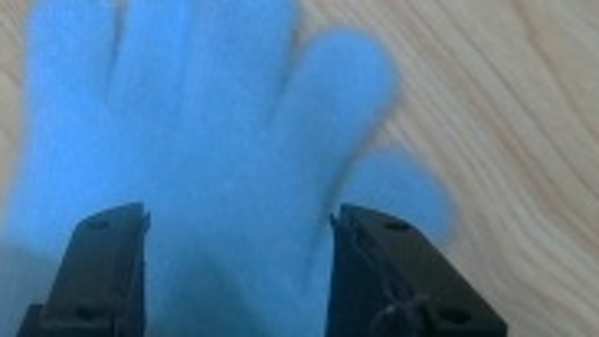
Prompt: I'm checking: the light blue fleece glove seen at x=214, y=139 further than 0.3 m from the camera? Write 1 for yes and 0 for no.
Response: 0

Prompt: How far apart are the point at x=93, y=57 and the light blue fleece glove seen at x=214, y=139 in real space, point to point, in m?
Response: Roughly 0.034 m.

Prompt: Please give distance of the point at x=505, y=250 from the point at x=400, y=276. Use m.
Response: Roughly 0.070 m.

